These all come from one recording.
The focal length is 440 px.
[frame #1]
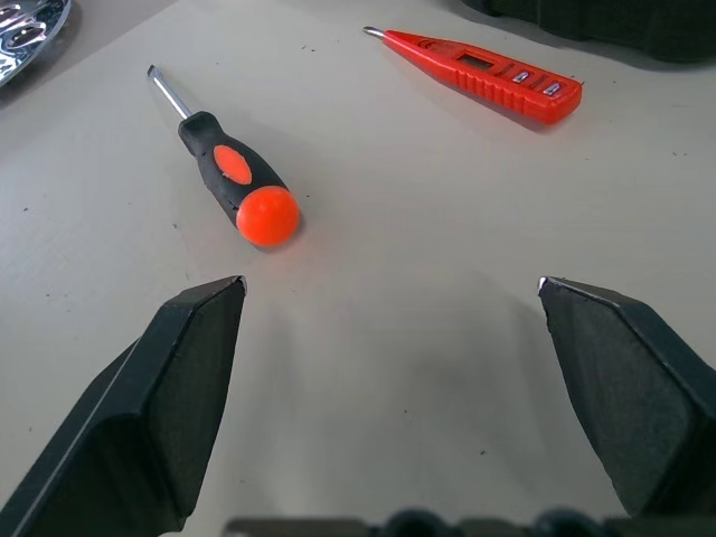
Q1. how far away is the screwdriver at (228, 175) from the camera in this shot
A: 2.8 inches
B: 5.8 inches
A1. B

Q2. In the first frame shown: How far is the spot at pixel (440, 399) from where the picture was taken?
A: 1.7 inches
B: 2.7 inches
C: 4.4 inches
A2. C

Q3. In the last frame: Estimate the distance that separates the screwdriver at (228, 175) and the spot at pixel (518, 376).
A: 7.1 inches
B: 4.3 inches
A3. B

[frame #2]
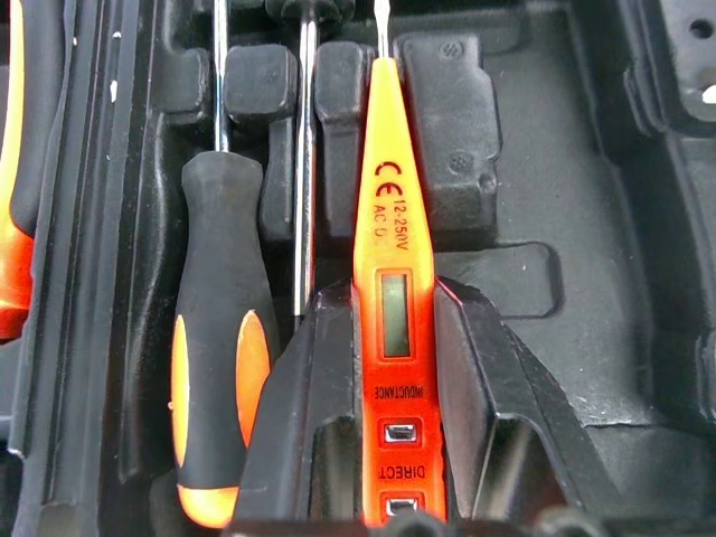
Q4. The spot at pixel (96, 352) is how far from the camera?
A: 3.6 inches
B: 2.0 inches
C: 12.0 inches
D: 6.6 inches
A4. A

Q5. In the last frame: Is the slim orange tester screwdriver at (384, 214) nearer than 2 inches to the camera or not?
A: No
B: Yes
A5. A

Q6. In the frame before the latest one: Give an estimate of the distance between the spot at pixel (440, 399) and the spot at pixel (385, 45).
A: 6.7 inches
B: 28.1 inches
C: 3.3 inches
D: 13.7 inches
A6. A

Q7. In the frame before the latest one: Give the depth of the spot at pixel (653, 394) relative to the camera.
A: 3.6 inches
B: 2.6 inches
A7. B

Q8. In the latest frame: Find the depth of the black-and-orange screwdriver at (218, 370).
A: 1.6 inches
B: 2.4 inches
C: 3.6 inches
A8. C

